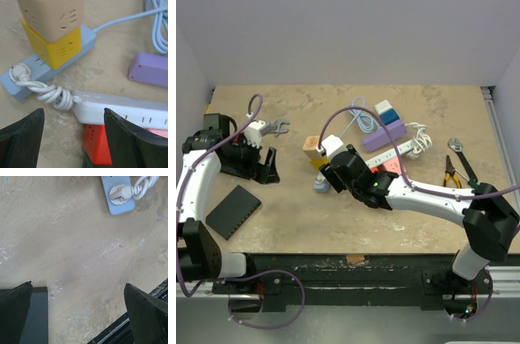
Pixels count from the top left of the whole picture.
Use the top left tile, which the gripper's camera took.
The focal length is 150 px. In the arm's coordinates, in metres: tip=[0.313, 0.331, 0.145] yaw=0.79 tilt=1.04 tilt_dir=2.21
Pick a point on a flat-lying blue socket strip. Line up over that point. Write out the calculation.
Flat-lying blue socket strip: at (34, 68)
Spot straight below the gripper: (57, 115)
Offset right in the picture ≈ -0.042 m
Offset up in the picture ≈ 0.069 m
Picture right, in the arm's axes = (cos(yaw), sin(yaw)) = (cos(0.79), sin(0.79)) = (0.704, 0.710)
Picture up, in the arm's axes = (-sin(yaw), cos(yaw)) = (-0.710, 0.704)
Move = offset right × picture right + offset up × picture up = -0.042 × (0.704, 0.710) + 0.069 × (-0.710, 0.704) = (-0.079, 0.019) m
Target = tip + move = (0.313, 0.331) + (-0.079, 0.019) = (0.234, 0.350) m
Length of the move = √((-0.079)² + 0.019²) = 0.081 m
Lined up before the move (within 0.02 m)? 0.081 ≥ 0.02, so no
